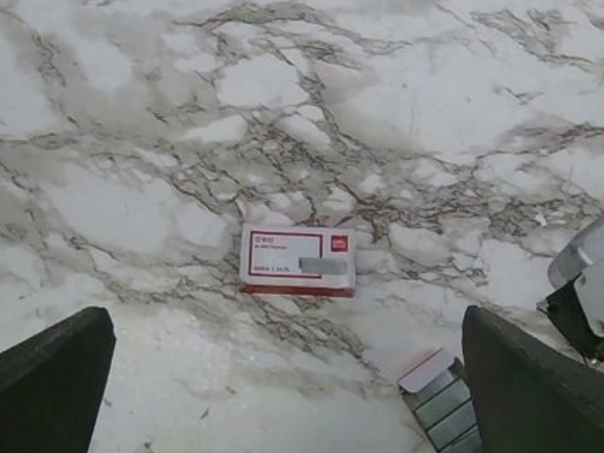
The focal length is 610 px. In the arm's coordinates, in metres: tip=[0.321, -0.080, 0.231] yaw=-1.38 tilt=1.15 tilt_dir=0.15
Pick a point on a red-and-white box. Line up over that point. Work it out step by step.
Red-and-white box: pixel (294, 258)
Where the gripper would land: (265, 377)
Offset right in the picture ≈ 0.016 m
Offset up in the picture ≈ 0.067 m
Picture right, in the arm's axes = (cos(yaw), sin(yaw)) = (cos(-1.38), sin(-1.38)) = (0.190, -0.982)
Picture up, in the arm's axes = (-sin(yaw), cos(yaw)) = (0.982, 0.190)
Move = offset right × picture right + offset up × picture up = 0.016 × (0.190, -0.982) + 0.067 × (0.982, 0.190) = (0.069, -0.003) m
Target = tip + move = (0.321, -0.080) + (0.069, -0.003) = (0.390, -0.083) m
Distance to move = √(0.069² + (-0.003)²) = 0.069 m
Lined up already (within 0.02 m)? 0.069 ≥ 0.02, so no
